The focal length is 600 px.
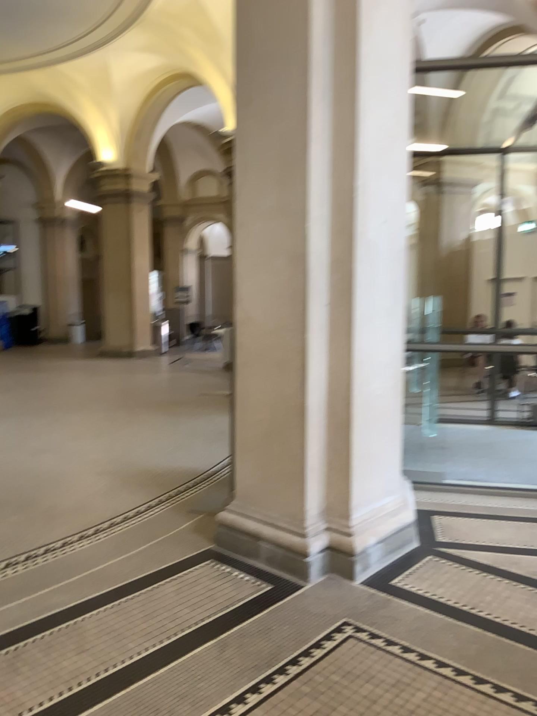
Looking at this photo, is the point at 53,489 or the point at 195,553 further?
the point at 53,489

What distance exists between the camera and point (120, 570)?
129 inches

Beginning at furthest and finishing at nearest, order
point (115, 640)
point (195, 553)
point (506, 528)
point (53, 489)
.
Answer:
point (53, 489) > point (506, 528) > point (195, 553) > point (115, 640)

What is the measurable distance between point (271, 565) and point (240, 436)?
2.43 feet

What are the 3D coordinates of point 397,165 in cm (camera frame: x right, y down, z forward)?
(70, -106, 330)

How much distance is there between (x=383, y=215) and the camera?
326cm

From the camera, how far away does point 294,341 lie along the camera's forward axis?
127 inches

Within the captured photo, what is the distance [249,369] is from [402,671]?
1727mm

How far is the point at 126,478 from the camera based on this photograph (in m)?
4.80

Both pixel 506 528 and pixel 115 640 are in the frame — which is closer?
pixel 115 640

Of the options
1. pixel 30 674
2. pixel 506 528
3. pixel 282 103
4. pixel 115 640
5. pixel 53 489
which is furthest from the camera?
pixel 53 489

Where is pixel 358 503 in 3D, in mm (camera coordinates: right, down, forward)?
(499, 833, 3369)

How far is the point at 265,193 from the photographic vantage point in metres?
3.29

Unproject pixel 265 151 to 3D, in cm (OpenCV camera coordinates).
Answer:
(-2, -112, 327)

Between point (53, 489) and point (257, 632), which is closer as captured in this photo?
point (257, 632)

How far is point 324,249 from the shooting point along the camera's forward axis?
3229 mm

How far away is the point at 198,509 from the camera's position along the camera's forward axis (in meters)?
4.23

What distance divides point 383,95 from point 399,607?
8.68ft

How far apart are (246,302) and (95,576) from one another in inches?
67.4

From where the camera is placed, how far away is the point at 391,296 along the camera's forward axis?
3363mm

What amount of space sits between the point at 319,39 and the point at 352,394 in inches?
74.4

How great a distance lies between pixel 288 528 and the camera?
3305 millimetres

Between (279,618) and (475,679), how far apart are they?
0.88 m
